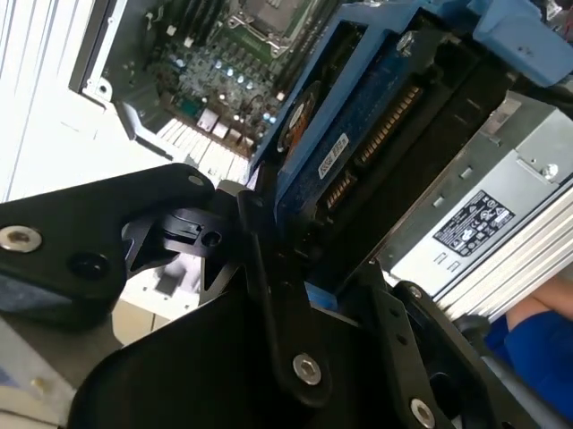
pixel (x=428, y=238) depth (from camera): 14.1 inches
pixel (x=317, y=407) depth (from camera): 2.4 inches
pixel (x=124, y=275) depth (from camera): 2.8 inches
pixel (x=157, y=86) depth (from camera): 15.9 inches
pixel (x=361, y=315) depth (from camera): 4.0 inches
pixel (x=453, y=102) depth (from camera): 3.6 inches
